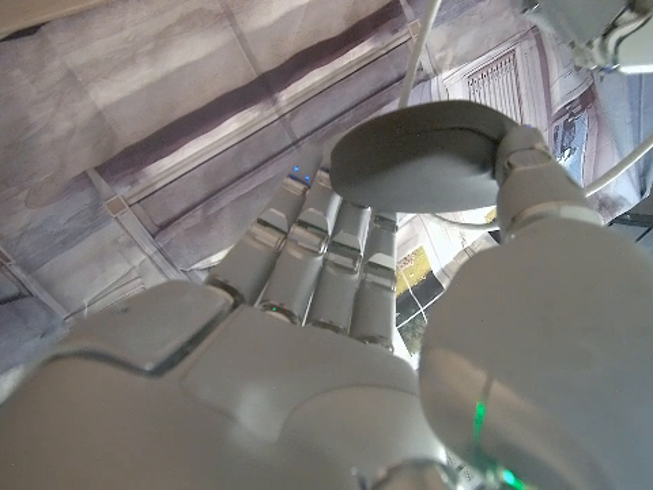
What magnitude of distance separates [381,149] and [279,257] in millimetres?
52

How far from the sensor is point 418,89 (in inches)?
23.77

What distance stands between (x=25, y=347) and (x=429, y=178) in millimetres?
684

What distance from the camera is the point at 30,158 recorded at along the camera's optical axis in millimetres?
477

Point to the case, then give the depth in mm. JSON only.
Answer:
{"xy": [419, 157], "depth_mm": 104}

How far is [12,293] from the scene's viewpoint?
1.695ft

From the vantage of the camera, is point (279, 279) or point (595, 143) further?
point (595, 143)

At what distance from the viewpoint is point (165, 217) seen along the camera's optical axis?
0.53m

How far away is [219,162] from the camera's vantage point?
1.786 ft

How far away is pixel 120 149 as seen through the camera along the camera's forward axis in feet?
1.63

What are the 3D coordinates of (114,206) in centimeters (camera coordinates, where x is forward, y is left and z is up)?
(51.2, 33.6, 5.6)

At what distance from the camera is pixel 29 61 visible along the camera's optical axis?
45.5 centimetres

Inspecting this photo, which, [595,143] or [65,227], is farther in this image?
[595,143]

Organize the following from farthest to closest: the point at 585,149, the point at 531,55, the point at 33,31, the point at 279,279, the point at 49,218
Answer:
the point at 585,149
the point at 531,55
the point at 49,218
the point at 33,31
the point at 279,279

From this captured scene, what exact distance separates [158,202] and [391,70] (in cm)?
47.4

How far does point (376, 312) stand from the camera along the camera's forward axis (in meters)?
0.12

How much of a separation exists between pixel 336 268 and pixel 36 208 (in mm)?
581

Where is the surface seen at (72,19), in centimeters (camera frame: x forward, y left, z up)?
(45.6, 35.0, 28.8)
